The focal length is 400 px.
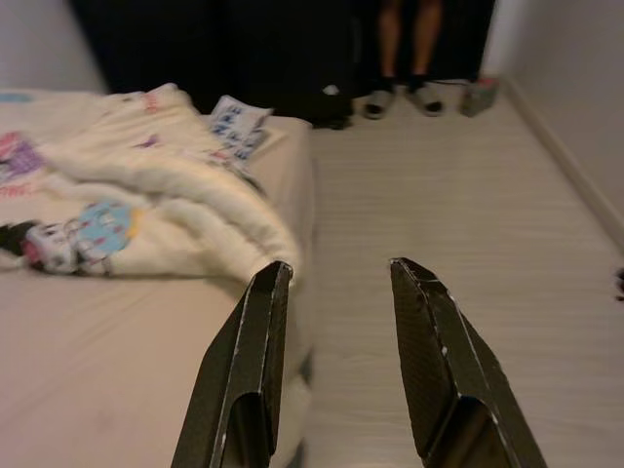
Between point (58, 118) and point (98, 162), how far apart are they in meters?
0.393

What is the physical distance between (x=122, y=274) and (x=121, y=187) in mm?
160

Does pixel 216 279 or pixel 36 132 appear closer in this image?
pixel 216 279

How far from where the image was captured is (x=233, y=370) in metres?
0.071

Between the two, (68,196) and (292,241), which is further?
(68,196)

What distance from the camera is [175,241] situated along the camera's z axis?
0.591 meters

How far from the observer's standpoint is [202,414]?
0.212 feet

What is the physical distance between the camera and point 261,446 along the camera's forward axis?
7.2 cm

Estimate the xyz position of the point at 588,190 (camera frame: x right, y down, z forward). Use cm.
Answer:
(86.5, -13.5, 125.0)

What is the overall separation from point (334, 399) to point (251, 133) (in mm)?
644

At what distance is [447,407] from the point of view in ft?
0.228

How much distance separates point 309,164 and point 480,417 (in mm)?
955

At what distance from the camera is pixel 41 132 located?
916mm

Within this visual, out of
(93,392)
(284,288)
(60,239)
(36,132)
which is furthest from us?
(36,132)

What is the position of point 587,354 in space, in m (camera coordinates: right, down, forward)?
(0.640, 0.284, 0.929)

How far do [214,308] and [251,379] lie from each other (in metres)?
0.518

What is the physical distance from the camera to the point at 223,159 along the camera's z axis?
67.4 centimetres

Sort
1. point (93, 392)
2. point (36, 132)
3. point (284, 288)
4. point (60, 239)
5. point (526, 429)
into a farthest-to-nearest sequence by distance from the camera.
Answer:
point (36, 132) > point (60, 239) > point (93, 392) > point (284, 288) > point (526, 429)

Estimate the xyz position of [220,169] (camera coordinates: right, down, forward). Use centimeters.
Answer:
(-14.2, -9.7, 60.3)

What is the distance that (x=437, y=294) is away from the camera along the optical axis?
0.279ft

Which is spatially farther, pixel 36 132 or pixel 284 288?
pixel 36 132

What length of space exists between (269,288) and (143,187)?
629 millimetres

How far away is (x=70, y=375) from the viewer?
0.506 meters
